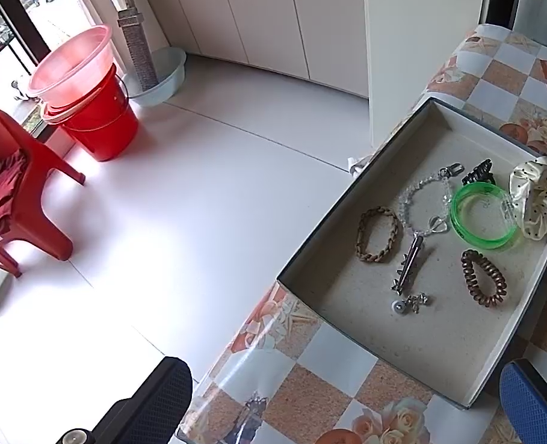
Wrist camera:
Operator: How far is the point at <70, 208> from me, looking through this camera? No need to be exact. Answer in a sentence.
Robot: Relative to the camera, the point at <70, 208> sits at a depth of 1.37 m.
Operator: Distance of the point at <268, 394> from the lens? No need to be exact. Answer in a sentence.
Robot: From the viewpoint of this photo, the point at <268, 394> is 0.33 m away.
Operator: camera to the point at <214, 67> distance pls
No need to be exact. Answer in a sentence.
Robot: The range from the camera to the point at <214, 67> is 1.55 m.
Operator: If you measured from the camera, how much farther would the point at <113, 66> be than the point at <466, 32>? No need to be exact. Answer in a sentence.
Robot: The point at <113, 66> sits deeper in the scene than the point at <466, 32>, by 0.64 m.
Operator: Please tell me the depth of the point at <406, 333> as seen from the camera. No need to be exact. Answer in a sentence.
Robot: Along the camera's viewing axis, the point at <406, 333> is 0.32 m out.
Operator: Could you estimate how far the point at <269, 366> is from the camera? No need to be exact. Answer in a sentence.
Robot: The range from the camera to the point at <269, 366> is 0.34 m.
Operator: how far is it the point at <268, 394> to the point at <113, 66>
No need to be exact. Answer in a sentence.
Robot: A string stretched from the point at <268, 394> to the point at <113, 66> would measure 1.34 m.
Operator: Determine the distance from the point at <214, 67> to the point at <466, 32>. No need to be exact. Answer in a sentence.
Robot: In the real scene, the point at <214, 67> and the point at <466, 32> are separated by 1.19 m, point to point.
